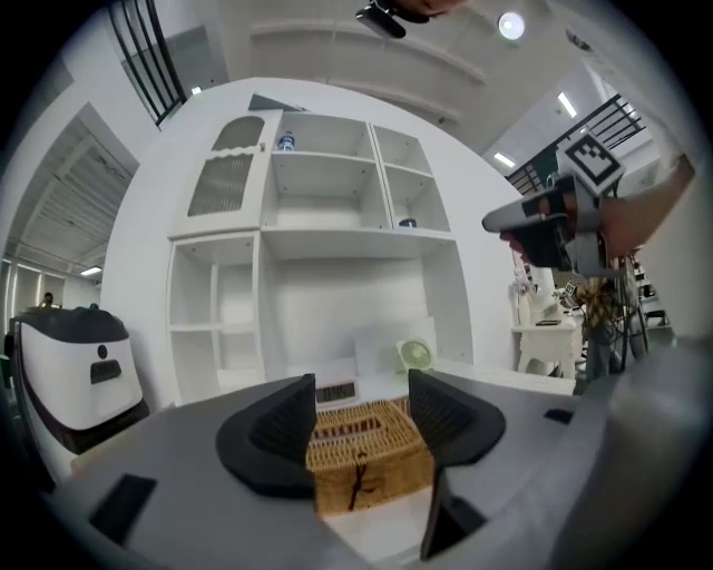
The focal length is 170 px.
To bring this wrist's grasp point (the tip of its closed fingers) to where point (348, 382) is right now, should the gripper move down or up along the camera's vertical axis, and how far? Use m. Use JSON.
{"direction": "down", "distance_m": 0.203}

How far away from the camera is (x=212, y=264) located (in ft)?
1.69

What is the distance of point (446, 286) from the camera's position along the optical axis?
26.62 inches

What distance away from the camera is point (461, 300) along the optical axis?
1.961 ft

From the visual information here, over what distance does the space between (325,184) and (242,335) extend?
2.393 feet

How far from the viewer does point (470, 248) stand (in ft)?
2.99

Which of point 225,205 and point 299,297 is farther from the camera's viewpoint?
point 299,297

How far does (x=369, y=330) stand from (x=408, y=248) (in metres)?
0.37

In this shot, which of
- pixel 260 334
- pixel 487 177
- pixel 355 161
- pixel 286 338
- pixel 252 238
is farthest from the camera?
pixel 487 177

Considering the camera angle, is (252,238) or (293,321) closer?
(252,238)

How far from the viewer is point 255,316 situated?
36.0 centimetres

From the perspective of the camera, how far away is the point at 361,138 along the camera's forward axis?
2.205 ft

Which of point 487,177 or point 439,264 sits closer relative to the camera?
point 439,264

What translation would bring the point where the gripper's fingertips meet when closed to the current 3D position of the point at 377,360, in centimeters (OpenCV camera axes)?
(6.9, 24.5, 53.7)

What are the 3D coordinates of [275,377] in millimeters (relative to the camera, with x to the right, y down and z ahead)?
(-238, 265, 423)

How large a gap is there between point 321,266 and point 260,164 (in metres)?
0.45

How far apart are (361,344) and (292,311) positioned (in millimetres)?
309

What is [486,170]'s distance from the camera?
1.23 m

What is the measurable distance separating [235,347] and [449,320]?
0.91m

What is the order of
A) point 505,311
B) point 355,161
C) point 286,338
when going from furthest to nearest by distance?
point 505,311 → point 286,338 → point 355,161

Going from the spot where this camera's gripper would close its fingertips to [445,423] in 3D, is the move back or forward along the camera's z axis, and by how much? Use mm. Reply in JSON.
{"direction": "back", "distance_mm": 54}

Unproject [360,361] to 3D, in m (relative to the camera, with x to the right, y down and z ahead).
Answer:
(0.009, 0.296, 0.631)

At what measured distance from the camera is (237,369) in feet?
1.70

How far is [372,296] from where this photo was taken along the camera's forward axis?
74.6cm

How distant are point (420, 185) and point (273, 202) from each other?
25.44 inches

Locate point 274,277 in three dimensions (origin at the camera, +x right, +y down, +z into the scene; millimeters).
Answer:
(-297, -32, 562)

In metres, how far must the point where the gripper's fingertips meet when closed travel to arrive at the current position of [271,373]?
0.41
